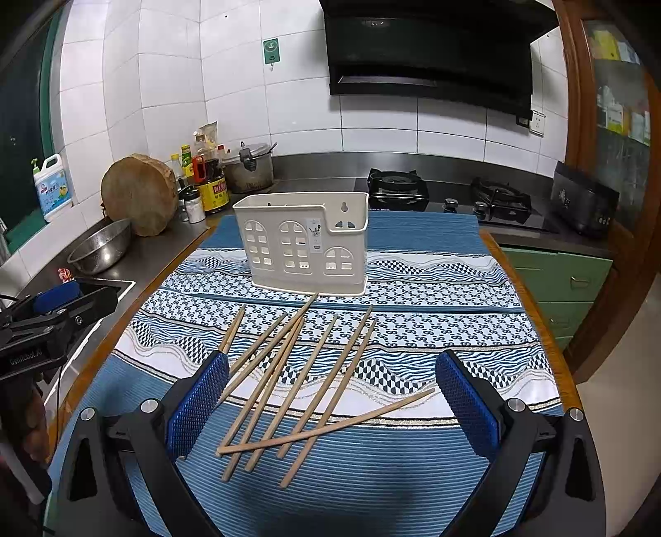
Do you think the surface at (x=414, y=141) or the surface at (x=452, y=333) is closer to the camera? the surface at (x=452, y=333)
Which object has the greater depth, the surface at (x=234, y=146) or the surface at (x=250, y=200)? the surface at (x=234, y=146)
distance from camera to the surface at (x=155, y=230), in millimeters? 715 millimetres
